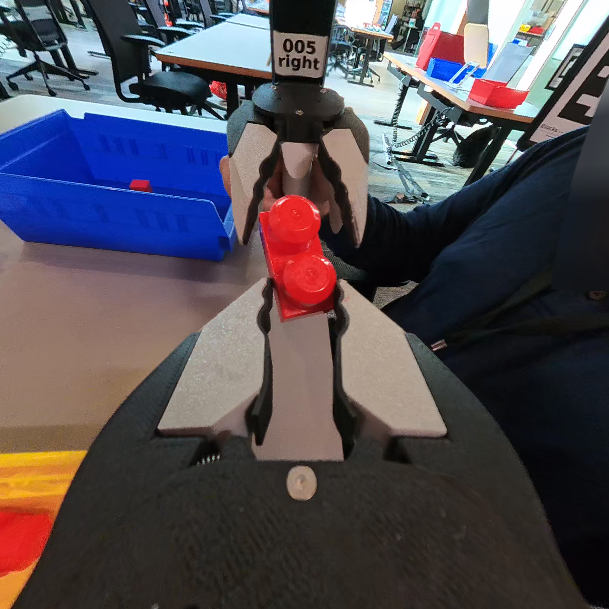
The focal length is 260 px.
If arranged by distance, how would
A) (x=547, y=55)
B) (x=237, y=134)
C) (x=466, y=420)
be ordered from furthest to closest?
(x=547, y=55) > (x=237, y=134) > (x=466, y=420)

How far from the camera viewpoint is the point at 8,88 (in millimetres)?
2613

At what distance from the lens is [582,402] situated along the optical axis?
196 mm

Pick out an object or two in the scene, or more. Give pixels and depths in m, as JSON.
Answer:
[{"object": "tabletop", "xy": [99, 313], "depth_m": 0.294}, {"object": "blue box", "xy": [108, 211], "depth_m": 0.303}, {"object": "red block", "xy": [298, 260], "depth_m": 0.124}]

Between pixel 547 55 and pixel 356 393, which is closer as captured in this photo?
pixel 356 393

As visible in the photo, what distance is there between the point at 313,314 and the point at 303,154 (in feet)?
0.509

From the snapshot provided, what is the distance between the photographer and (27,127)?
348 mm

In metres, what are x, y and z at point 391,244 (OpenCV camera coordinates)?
(0.137, -0.095, 0.403)

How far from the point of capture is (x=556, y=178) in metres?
0.274

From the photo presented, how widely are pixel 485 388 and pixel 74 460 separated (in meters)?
0.315

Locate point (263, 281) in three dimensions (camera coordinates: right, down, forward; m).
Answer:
(-0.020, -0.011, 0.125)

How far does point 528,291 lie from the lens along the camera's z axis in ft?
0.815

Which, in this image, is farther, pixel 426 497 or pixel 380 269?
pixel 380 269

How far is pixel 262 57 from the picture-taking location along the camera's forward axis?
1706 millimetres

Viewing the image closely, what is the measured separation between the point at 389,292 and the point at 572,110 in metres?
0.720

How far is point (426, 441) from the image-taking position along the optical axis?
6.1 centimetres

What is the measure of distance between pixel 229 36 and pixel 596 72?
2.569 meters

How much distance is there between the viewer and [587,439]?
18.9cm
